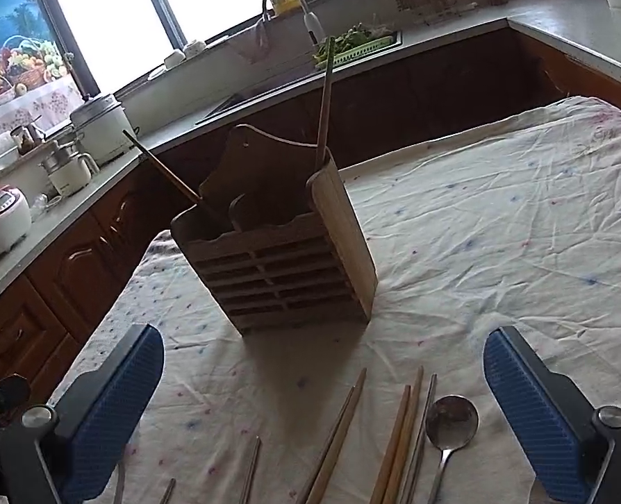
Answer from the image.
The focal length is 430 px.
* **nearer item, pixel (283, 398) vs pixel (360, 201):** pixel (283, 398)
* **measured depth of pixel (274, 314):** 404 mm
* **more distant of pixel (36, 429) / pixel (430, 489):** pixel (430, 489)
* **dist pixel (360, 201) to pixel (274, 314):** 226 mm
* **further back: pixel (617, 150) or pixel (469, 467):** pixel (617, 150)
